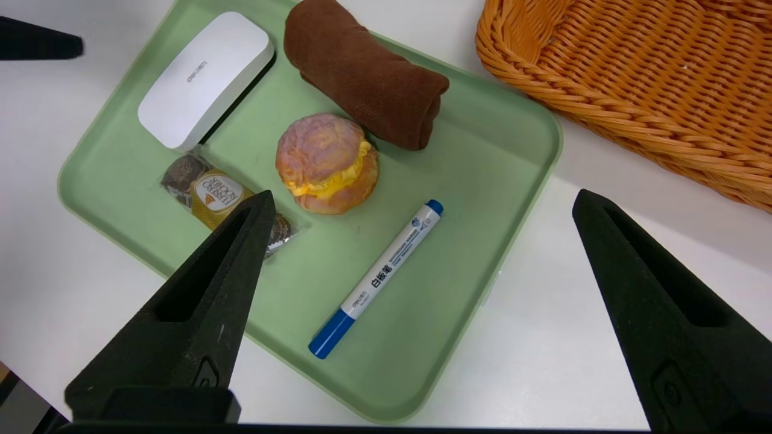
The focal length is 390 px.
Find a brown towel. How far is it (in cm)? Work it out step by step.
Location: (387, 91)
Endpoints: (339, 105), (381, 45)
Apparent size = sqrt((381 - 339)^2 + (105 - 45)^2) = 73 px
Real size ≈ 5.2 cm
Depth = focal length * real size / apparent size = 390 * 5.2 / 73 = 27.8 cm
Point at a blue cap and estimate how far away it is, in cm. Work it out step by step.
Location: (333, 330)
Endpoints: (314, 354), (346, 314)
Apparent size = sqrt((346 - 314)^2 + (354 - 314)^2) = 51 px
Real size ≈ 3.7 cm
Depth = focal length * real size / apparent size = 390 * 3.7 / 51 = 28.3 cm
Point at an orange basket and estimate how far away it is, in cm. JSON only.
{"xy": [649, 68], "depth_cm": 29.5}
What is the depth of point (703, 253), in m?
0.278
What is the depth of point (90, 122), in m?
0.377
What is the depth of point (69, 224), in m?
0.357
